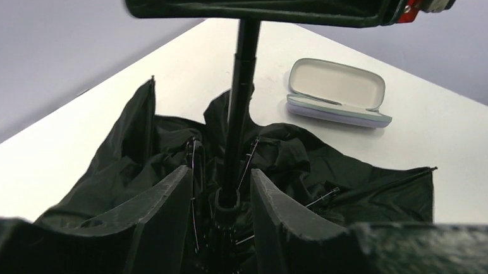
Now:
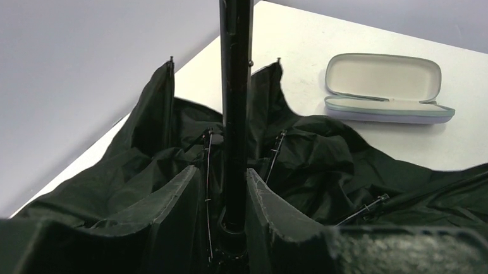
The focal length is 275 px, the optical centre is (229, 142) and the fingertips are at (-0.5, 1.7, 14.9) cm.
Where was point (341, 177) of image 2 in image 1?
[301, 174]
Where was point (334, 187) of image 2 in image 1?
[295, 181]
